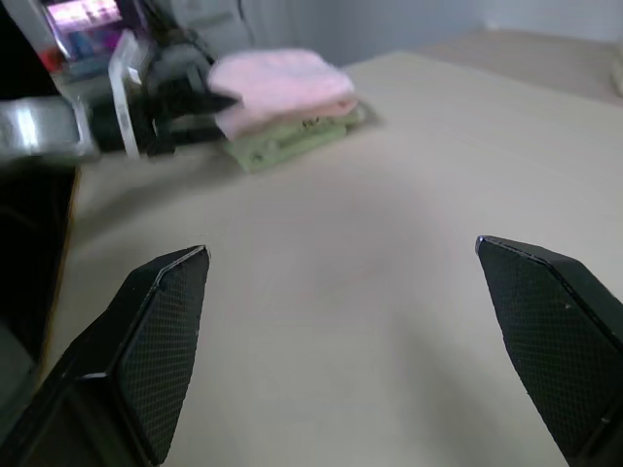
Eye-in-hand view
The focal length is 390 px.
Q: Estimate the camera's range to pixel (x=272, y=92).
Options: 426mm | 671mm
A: 426mm
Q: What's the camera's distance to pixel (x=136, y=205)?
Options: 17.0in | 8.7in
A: 17.0in
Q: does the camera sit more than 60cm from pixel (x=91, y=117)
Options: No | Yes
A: No
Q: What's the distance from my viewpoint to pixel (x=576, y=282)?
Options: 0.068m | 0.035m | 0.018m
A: 0.068m
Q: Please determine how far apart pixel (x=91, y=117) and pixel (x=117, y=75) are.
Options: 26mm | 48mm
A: 48mm
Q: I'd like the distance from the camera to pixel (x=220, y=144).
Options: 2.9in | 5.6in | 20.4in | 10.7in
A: 20.4in
